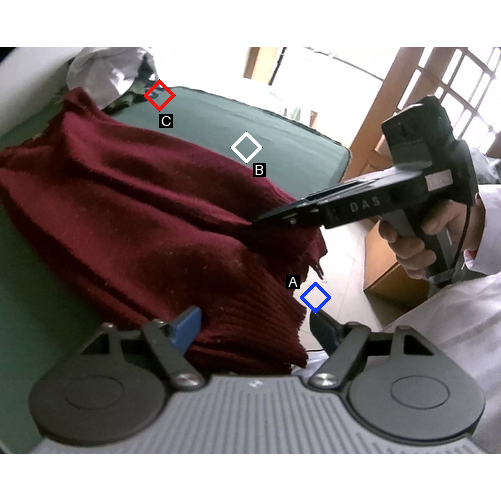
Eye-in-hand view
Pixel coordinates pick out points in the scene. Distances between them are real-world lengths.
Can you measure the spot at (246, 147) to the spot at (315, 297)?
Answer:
38.3 inches
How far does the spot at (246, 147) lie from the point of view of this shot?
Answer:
13.9 inches
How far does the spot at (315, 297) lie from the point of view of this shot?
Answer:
46.4 inches
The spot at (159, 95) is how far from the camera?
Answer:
16.6 inches
